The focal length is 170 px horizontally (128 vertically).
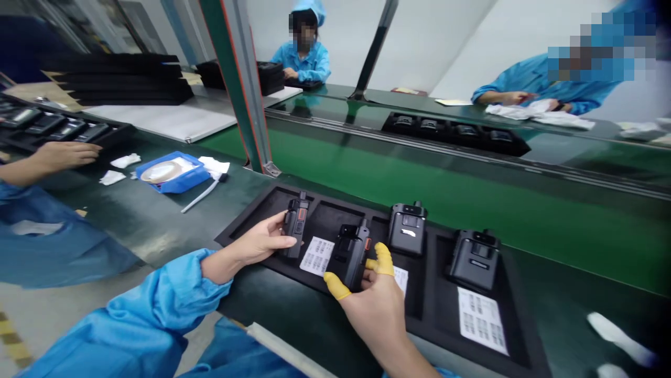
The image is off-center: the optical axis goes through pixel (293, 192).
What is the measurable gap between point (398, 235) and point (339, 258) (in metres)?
0.141

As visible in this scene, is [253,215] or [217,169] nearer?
[253,215]

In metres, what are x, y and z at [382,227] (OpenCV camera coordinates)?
(0.183, 0.097, 0.349)

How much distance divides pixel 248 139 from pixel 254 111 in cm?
8.4

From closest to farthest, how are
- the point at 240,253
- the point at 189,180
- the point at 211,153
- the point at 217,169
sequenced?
1. the point at 240,253
2. the point at 189,180
3. the point at 217,169
4. the point at 211,153

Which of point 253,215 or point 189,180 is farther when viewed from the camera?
point 189,180

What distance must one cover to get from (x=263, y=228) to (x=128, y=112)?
967mm

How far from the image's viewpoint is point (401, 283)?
0.929 ft

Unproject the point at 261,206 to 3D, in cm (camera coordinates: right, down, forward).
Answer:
(-7.7, 4.6, 38.7)

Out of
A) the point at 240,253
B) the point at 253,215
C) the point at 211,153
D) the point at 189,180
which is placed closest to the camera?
the point at 240,253

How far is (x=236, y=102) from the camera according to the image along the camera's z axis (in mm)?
313

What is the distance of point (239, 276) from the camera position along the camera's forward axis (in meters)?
0.308

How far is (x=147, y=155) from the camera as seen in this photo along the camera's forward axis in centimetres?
57.6

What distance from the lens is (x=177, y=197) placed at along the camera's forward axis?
0.447 metres

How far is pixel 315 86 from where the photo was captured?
1105 millimetres

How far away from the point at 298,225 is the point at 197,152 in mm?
541

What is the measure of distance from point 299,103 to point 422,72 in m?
1.605

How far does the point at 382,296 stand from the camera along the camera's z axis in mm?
197

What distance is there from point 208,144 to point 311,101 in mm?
1384

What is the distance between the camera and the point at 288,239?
238 mm

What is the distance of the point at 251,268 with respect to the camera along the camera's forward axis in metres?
0.312

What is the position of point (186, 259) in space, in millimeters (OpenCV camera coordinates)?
(-162, 135, 254)
